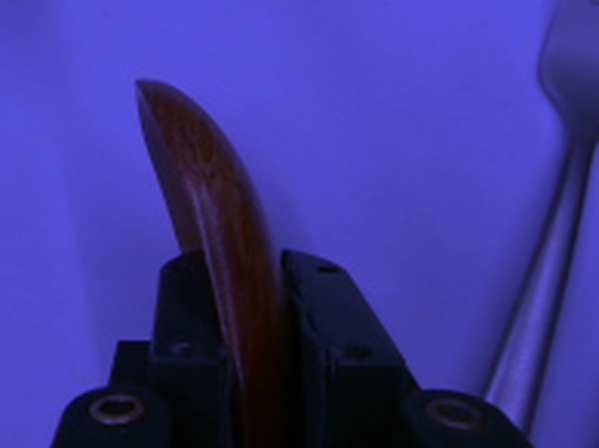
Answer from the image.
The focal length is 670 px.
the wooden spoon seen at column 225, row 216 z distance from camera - 8.3 cm
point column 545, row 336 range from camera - 11.6 cm
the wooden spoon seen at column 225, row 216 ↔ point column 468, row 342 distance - 5.4 cm
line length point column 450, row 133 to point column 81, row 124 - 7.1 cm
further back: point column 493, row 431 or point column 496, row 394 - Point column 496, row 394
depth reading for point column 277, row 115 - 13.2 cm
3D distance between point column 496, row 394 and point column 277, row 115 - 6.3 cm
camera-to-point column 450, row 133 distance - 13.5 cm
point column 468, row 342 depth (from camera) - 11.7 cm
